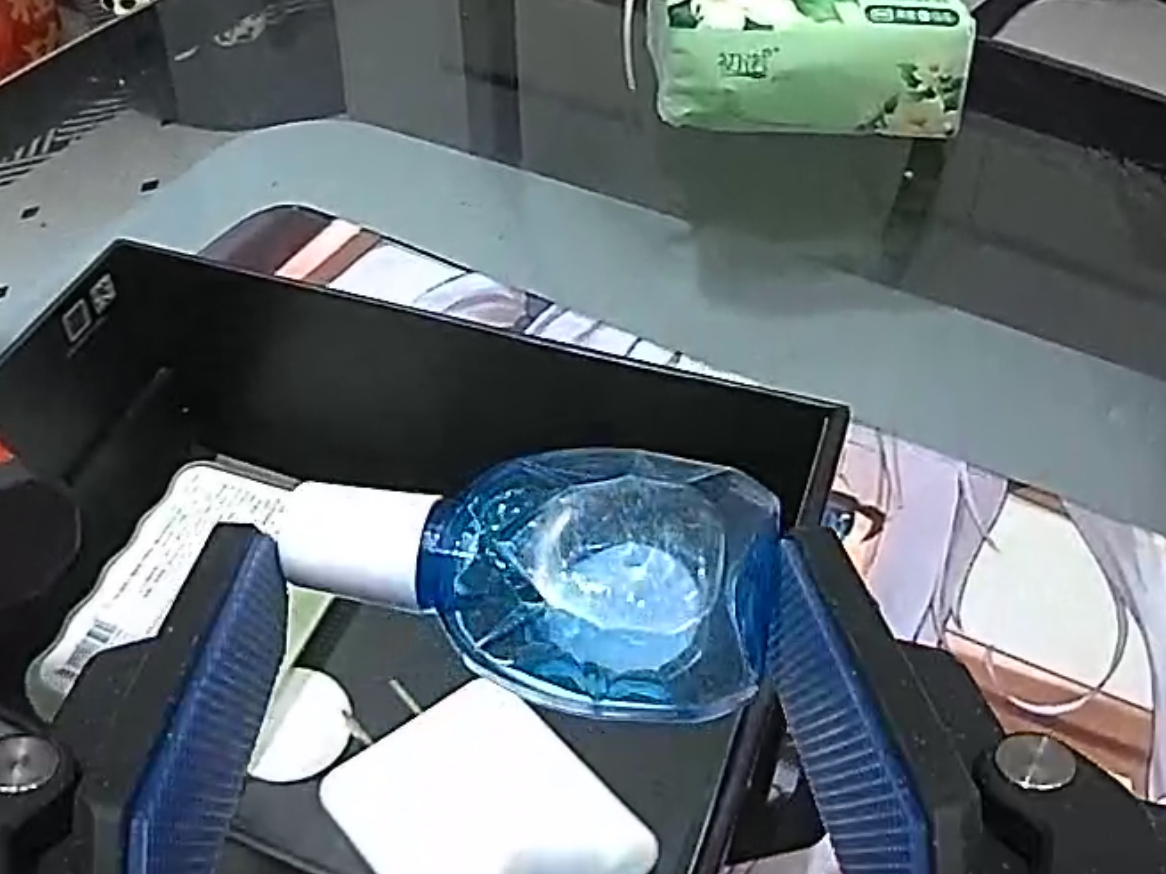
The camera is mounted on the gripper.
- Turn this photo 90° to the right: does the tissue pack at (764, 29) end up below or above the white cap at (340, 534)?
- Below.
- In a re-render with exponential distance fog, which would show stronger contrast, the tissue pack or the white cap at (340, 534)?
- The white cap.
- Were this image turned on its side counterclockwise, would the white cap at (340, 534) be shown below or above the tissue pack?
- Below.
- First claim: the white cap at (340, 534) is nearer the camera than the tissue pack. Second claim: the tissue pack is nearer the camera than the white cap at (340, 534). Which is false, the first claim or the second claim?
- The second claim.
- If a lidar swept both from the same distance, which of the white cap at (340, 534) or the tissue pack would it hit with fewer beams?
- The white cap.
- For the shortest reach from an image edge to the black box at (171, 358), should the arm enter from the right or left edge?
- Left.
